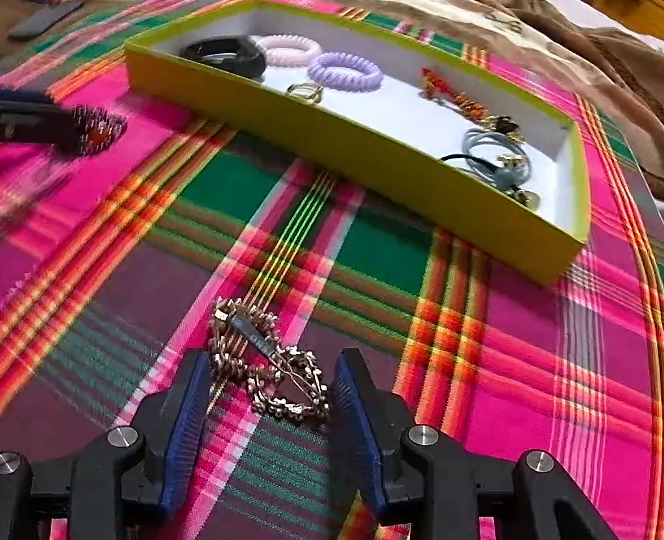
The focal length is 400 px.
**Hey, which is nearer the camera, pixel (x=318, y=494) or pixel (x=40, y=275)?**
Pixel (x=318, y=494).

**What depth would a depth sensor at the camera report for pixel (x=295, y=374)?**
129mm.

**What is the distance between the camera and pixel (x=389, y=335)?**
146mm.

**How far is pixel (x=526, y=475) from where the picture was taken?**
68mm.

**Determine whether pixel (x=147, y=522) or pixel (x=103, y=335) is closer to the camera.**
Pixel (x=147, y=522).

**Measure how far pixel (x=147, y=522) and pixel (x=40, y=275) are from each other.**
117mm.

